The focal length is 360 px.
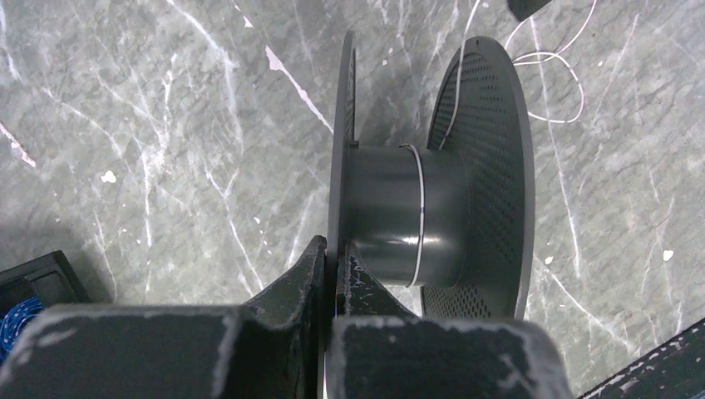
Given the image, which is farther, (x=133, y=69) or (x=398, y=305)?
(x=133, y=69)

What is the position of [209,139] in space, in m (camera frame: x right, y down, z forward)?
(-0.122, -0.054, 0.309)

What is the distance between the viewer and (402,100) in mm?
303

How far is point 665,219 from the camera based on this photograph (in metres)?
0.316

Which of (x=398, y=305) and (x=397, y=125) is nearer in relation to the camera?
(x=398, y=305)

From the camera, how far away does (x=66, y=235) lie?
32.3 centimetres

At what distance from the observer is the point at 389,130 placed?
0.307 meters

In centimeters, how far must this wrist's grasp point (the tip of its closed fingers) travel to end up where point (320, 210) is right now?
17.0

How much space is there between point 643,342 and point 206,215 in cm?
42.1

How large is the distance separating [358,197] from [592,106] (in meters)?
0.250

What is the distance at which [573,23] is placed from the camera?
292 mm

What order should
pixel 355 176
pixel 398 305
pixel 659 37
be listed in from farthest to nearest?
pixel 659 37
pixel 355 176
pixel 398 305

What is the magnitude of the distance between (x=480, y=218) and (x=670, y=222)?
27.2 centimetres

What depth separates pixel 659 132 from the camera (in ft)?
1.000

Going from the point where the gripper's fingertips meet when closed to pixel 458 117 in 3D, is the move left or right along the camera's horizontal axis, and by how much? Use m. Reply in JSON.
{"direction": "right", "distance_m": 0.067}

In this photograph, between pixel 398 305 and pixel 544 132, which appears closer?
pixel 398 305

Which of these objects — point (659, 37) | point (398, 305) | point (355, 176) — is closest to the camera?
point (398, 305)

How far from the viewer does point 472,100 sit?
18.4 cm

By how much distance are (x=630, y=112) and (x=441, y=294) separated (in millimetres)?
248

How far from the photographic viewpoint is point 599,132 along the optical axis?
305 millimetres

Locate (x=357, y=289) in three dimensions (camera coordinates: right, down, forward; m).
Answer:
(0.002, 0.022, 0.090)

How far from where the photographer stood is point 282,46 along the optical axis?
297 millimetres

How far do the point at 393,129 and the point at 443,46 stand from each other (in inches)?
3.09

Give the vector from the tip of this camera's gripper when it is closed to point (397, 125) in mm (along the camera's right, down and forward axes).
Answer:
(45, -83, 157)

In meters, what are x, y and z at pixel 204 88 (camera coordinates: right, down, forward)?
(-0.124, -0.096, 0.302)

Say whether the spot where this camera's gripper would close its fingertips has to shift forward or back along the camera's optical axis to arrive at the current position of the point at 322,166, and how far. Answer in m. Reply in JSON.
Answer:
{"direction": "forward", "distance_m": 0.163}

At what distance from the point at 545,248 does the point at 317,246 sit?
0.269m
